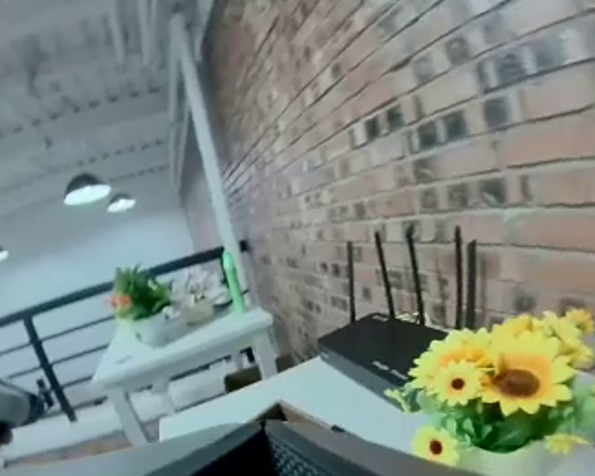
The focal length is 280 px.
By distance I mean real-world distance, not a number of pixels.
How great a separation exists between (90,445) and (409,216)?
217.6 centimetres

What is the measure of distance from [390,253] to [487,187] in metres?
0.287

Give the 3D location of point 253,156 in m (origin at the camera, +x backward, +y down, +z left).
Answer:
(-1.326, -0.397, 0.207)

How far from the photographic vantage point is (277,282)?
1.446 metres

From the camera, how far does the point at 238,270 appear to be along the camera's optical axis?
155.4 centimetres

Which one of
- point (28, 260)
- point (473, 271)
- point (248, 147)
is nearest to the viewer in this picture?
point (473, 271)

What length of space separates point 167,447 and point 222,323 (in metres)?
0.878

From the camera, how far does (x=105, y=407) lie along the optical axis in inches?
56.82

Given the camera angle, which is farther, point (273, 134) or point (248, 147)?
point (248, 147)

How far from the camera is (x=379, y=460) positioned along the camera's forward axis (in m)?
0.063

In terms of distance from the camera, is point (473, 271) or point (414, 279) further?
point (414, 279)

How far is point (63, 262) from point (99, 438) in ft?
12.265

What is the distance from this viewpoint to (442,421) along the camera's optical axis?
19.3 cm

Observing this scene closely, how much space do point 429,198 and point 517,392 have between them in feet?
1.400

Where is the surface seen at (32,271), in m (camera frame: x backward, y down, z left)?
(-3.426, 0.382, 4.432)

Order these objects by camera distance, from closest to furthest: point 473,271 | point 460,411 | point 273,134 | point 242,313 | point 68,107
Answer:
point 460,411
point 473,271
point 242,313
point 273,134
point 68,107

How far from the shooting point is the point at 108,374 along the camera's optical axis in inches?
24.49

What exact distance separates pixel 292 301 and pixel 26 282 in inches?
195.15

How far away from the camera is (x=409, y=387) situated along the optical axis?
248 mm

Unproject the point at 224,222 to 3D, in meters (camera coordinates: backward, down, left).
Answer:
(-1.559, -0.096, 0.418)

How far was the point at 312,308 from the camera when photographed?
3.712 feet

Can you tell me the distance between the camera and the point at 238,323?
2.816ft

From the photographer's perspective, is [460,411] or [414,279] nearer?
[460,411]
